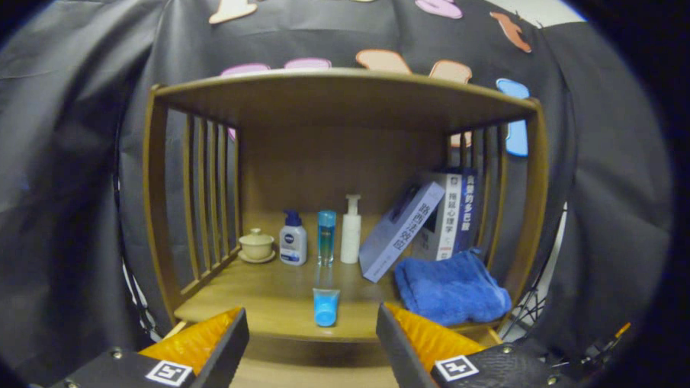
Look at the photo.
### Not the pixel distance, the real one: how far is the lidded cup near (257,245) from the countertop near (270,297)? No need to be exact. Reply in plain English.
The vector from the lidded cup near (257,245) to the countertop near (270,297) has a length of 16 cm.

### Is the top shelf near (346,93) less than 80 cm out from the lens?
yes

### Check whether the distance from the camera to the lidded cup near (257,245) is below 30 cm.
no

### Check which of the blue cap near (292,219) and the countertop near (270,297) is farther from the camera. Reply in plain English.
As for the blue cap near (292,219) and the countertop near (270,297), the farther away is the blue cap.

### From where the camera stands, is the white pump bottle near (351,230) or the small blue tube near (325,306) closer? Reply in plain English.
From the camera's viewpoint, the closer of the white pump bottle near (351,230) and the small blue tube near (325,306) is the small blue tube.

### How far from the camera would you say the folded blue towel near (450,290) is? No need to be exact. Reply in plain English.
The folded blue towel near (450,290) has a depth from the camera of 33 cm.

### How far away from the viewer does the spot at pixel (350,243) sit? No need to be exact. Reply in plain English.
The spot at pixel (350,243) sits 56 cm from the camera.

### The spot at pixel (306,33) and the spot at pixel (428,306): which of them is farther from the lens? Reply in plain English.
Comparing the spot at pixel (428,306) and the spot at pixel (306,33), the more distant object is the spot at pixel (306,33).

